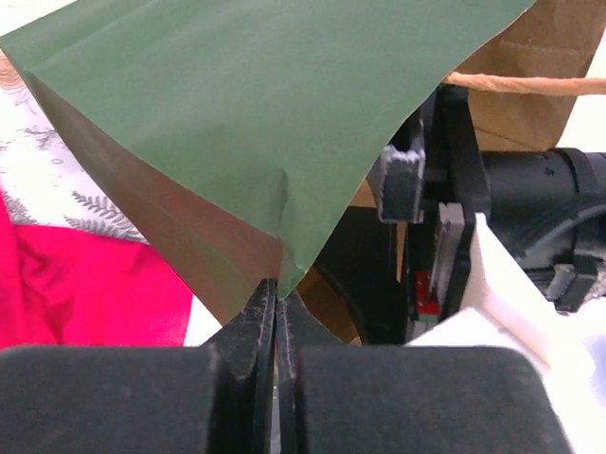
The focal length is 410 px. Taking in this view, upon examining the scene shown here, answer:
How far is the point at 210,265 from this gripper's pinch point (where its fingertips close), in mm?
32

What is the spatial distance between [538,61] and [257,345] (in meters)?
0.18

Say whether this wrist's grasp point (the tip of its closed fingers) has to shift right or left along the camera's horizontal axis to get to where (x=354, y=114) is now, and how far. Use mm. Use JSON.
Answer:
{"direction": "right", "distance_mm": 26}

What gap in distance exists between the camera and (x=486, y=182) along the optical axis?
0.434 ft

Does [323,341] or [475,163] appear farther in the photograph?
[475,163]

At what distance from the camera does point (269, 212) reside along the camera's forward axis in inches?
4.93

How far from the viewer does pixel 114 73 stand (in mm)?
181

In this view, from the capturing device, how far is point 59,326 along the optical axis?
0.30 metres

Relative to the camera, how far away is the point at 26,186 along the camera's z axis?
0.30 metres

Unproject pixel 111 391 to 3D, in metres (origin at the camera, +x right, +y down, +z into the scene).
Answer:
(-0.015, 0.013, 0.031)

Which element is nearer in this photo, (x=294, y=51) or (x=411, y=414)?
(x=411, y=414)

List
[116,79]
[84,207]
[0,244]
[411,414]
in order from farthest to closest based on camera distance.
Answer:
[84,207] > [0,244] > [116,79] > [411,414]

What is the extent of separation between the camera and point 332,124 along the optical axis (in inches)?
5.35

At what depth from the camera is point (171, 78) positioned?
0.17 m

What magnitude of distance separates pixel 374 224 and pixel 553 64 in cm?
10.7

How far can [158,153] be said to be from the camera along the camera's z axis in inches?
5.93

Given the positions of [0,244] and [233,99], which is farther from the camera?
[0,244]

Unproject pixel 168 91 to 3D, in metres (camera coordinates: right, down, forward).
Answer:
(-0.056, -0.056, 0.165)

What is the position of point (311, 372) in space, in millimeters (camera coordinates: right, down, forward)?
(1, 12, 34)

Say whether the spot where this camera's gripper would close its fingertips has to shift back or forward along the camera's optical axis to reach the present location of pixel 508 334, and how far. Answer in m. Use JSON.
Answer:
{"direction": "back", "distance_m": 0.051}

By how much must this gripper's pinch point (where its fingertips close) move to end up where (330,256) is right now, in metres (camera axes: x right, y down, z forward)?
(0.023, -0.005, 0.065)

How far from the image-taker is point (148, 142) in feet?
0.51

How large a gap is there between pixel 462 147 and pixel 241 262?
8.7cm

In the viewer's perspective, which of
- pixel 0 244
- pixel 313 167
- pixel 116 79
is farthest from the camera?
pixel 0 244

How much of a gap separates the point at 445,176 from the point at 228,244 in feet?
0.26

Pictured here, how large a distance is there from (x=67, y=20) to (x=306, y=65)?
6.25 inches

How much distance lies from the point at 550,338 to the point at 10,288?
0.32 m
